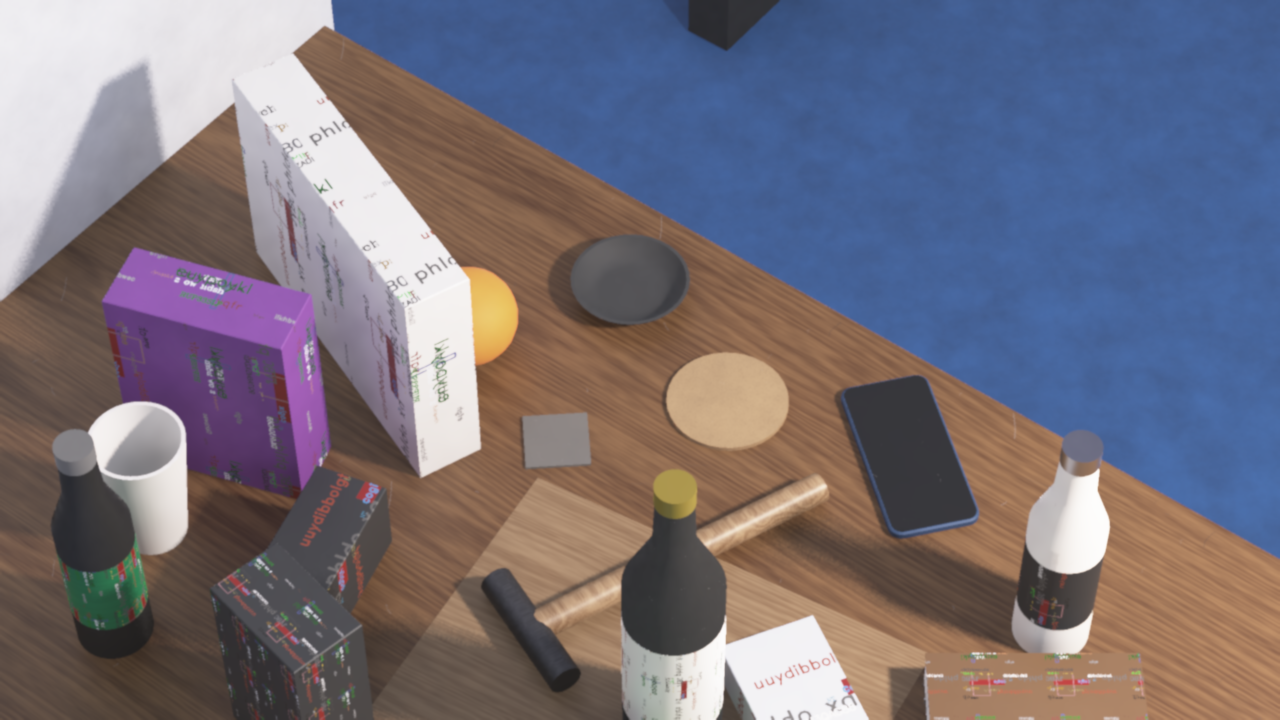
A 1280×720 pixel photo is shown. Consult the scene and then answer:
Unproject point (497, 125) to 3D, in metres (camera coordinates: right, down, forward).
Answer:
(-0.128, -0.210, 2.742)

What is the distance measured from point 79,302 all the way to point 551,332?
15.91 inches

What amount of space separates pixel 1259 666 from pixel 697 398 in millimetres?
506

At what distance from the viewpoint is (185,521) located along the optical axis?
8.008 ft

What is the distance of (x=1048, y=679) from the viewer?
2325 mm

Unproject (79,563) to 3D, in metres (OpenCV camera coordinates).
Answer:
(-0.417, 0.152, 2.281)

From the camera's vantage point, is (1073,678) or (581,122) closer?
(1073,678)

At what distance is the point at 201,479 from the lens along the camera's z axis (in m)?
2.489

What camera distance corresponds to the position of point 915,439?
2504 mm

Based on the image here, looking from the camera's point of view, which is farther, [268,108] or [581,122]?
[581,122]

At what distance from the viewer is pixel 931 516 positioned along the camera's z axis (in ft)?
8.051

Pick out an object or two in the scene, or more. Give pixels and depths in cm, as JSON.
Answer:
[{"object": "phone", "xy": [909, 457], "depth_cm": 249.2}, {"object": "cup", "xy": [146, 470], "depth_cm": 244.5}]

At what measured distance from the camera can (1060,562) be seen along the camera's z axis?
227.8cm

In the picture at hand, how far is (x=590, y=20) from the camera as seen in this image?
3.847 meters

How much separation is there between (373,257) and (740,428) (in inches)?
13.98

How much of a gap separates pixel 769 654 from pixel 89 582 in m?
0.516

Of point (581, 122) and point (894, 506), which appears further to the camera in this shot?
point (581, 122)

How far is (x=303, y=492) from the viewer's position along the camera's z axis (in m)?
2.392
